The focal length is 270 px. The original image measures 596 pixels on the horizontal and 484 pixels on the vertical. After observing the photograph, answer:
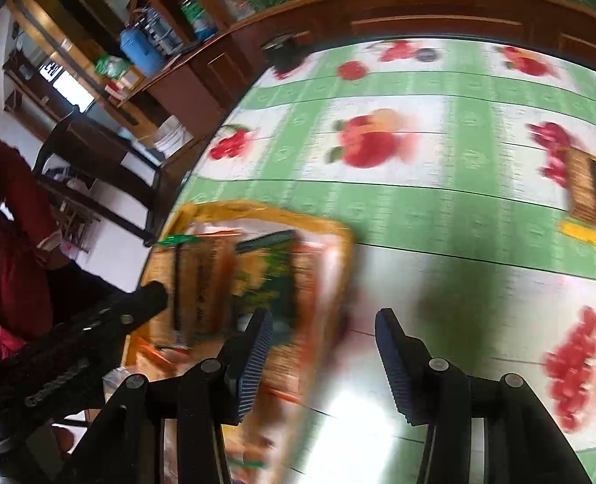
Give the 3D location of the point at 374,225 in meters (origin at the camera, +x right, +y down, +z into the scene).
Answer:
(0.061, -0.014, 0.210)

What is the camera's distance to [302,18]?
80.4 cm

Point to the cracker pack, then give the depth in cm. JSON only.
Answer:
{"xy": [197, 281], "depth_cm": 22.4}

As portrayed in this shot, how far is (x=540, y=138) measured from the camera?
16.5 centimetres

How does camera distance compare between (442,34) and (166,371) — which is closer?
(166,371)

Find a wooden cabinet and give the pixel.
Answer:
(445, 20)

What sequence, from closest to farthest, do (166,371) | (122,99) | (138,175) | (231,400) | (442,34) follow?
1. (231,400)
2. (166,371)
3. (442,34)
4. (138,175)
5. (122,99)

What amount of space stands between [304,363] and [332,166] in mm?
182

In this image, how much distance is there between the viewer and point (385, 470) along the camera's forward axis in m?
0.127

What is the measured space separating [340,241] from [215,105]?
4.456ft

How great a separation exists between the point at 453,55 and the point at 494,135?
0.168 m

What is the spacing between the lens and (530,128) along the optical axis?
0.567 feet

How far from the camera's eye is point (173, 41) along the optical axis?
1.013m

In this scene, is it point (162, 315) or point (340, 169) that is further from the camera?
point (340, 169)

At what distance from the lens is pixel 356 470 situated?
0.135 meters

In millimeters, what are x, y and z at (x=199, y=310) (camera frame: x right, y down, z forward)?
(-86, 59, 217)

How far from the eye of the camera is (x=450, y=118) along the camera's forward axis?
218 mm

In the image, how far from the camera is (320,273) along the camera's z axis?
0.189 m

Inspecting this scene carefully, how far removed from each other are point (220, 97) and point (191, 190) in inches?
44.88
